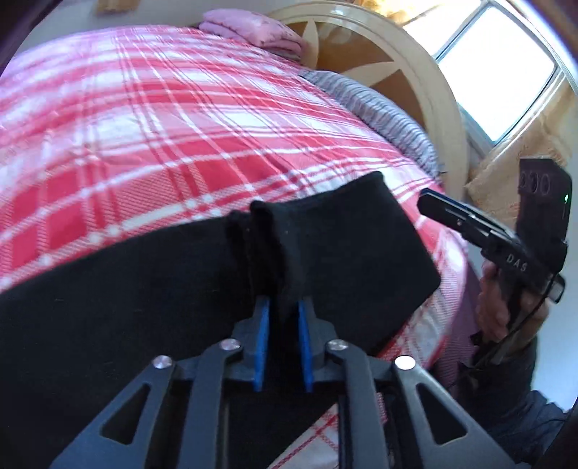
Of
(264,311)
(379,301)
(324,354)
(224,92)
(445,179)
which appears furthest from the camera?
(445,179)

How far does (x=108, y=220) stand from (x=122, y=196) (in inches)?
0.89

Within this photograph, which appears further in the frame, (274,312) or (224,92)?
(224,92)

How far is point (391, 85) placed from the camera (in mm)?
740

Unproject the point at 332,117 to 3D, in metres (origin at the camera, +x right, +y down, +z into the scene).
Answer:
(0.124, -0.314, 0.465)

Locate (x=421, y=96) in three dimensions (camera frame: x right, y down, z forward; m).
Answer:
(0.624, -0.672, 0.671)

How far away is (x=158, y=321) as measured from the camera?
9.4 centimetres

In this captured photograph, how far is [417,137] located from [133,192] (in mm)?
764

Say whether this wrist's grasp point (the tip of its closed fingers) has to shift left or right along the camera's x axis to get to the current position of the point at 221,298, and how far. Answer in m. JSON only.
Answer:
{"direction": "left", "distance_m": 0.033}

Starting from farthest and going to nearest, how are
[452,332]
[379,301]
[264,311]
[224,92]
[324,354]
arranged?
[224,92] > [452,332] > [379,301] > [264,311] > [324,354]

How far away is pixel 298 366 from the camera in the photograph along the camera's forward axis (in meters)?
0.112

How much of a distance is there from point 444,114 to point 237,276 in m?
1.074

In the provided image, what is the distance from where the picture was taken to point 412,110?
73.1 centimetres

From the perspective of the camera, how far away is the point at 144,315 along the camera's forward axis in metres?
0.092

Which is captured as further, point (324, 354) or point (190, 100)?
point (190, 100)

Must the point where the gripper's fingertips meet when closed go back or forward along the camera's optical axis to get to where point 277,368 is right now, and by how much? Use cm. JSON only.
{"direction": "back", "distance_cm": 2.3}

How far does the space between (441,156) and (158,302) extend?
108.0 centimetres

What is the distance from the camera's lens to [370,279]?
154mm

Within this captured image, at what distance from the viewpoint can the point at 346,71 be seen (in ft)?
2.788

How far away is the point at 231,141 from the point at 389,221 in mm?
177

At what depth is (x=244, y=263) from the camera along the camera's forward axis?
0.422 feet

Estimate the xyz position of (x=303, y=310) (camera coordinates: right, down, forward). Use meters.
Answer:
(0.010, 0.031, 0.103)

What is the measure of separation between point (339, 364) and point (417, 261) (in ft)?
0.495

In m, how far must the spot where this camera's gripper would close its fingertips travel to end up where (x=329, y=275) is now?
0.037

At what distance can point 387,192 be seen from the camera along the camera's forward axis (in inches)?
7.53

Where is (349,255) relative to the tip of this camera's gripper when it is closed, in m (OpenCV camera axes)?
(0.049, -0.028, 0.024)
